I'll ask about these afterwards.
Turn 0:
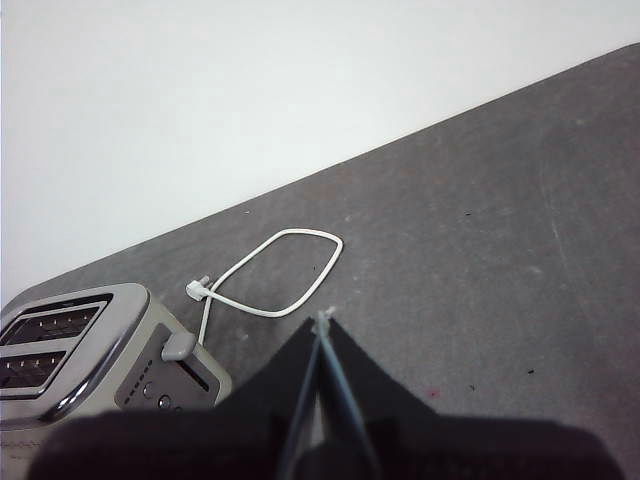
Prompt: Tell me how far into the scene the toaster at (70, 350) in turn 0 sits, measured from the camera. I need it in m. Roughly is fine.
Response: 0.40 m.

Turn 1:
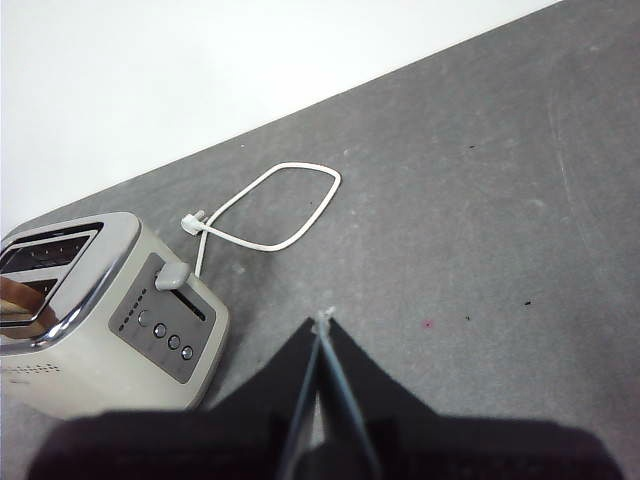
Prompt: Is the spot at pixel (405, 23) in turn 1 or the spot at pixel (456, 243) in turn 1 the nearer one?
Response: The spot at pixel (456, 243) in turn 1.

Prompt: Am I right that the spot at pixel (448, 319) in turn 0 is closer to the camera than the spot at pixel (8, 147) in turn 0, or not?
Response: Yep.

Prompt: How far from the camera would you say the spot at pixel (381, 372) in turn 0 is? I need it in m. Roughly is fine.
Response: 0.09 m.

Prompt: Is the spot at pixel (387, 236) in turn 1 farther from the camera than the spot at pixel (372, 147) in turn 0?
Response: Nope.

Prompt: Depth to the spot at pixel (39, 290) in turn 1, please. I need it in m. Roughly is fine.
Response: 0.41 m.

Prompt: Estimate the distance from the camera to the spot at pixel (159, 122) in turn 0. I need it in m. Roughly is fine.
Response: 0.79 m.

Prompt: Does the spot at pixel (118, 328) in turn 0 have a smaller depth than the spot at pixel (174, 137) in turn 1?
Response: Yep.

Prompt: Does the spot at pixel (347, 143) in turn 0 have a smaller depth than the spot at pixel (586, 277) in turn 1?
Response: Nope.

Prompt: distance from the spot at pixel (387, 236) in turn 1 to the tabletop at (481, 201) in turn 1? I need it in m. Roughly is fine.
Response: 0.11 m.

